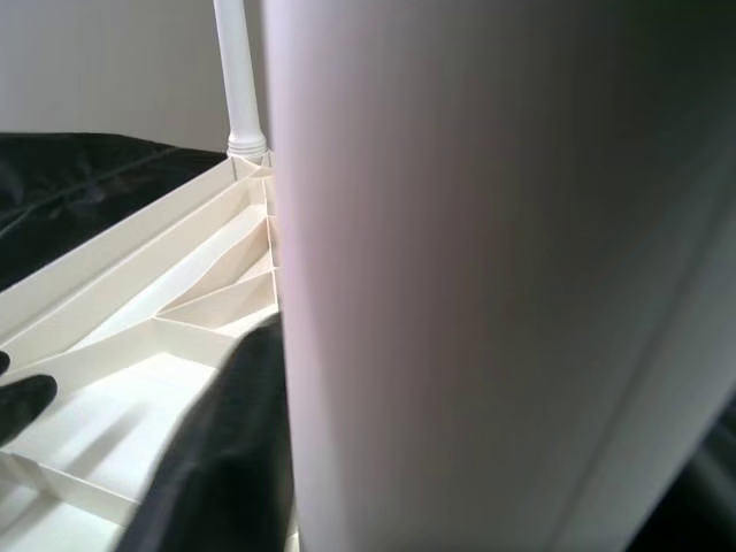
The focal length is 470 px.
**Determine whether the leg at (496, 276) is positioned at a distance of less than 8.1cm from the camera. (Y/N)**
Y.

**Measure point (590, 424) to the leg at (496, 276), straight line. Answer in cm.**
2.6cm.

**Which one is more in the foreground, point (352, 342) or point (238, 294)?**
Point (352, 342).

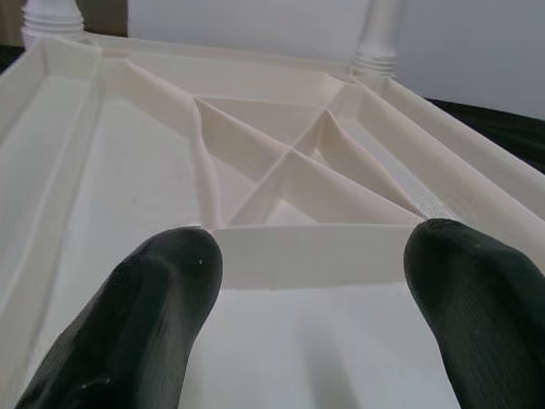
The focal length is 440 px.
**Determine whether point (497, 186) is positioned at a distance of less than 10cm from the camera. (Y/N)**
N.

**Measure the ribbed underside at (282, 186) to point (72, 272), straight line. Answer in cm.**
11.8cm.

**Which one is more in the foreground, point (402, 166) or the ribbed underside at (282, 186)?**
The ribbed underside at (282, 186).

